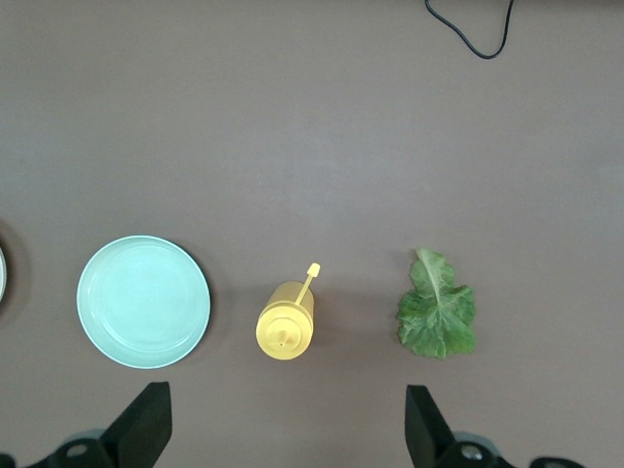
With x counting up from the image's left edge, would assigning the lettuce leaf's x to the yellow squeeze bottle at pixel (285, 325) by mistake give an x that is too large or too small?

Too large

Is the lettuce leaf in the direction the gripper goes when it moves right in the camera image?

Yes

